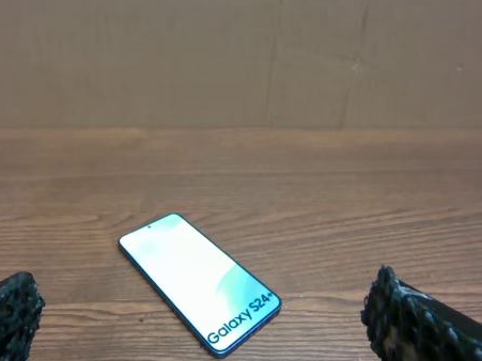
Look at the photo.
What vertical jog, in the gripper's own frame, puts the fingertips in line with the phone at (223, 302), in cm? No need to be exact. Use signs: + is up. -16
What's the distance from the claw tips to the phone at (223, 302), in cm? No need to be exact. 21
